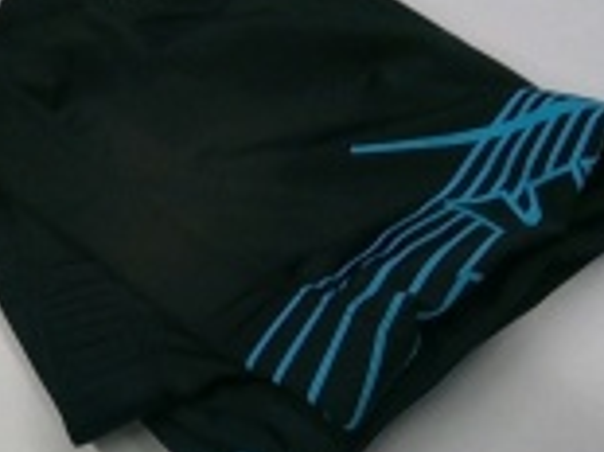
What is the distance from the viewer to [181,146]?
265 millimetres

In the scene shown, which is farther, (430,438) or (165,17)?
(165,17)

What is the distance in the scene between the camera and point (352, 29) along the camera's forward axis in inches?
11.05

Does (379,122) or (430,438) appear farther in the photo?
(379,122)

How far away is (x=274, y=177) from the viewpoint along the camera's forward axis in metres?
0.253

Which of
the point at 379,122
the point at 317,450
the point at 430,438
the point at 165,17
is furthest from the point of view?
the point at 165,17

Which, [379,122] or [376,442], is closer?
[376,442]

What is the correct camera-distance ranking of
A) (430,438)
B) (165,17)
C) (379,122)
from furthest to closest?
(165,17)
(379,122)
(430,438)

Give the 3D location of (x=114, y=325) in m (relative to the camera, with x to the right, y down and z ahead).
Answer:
(-0.049, 0.026, 0.217)

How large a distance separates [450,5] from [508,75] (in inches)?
2.71

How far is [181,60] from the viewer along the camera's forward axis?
0.274 m

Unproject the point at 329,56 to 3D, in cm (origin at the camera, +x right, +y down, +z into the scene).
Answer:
(0.8, -5.6, 27.9)

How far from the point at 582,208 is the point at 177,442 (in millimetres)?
121

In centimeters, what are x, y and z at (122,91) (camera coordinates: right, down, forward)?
(-5.9, -4.4, 27.3)

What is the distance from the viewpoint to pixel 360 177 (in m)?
0.248

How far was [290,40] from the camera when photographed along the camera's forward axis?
0.915 ft

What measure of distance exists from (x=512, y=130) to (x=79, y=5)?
0.510 feet

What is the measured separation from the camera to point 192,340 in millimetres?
215

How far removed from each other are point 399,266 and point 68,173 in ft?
0.342

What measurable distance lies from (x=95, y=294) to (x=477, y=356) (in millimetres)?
101

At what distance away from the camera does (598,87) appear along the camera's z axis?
0.293m

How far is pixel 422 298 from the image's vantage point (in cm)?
20.5

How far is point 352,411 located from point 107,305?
7.1 cm
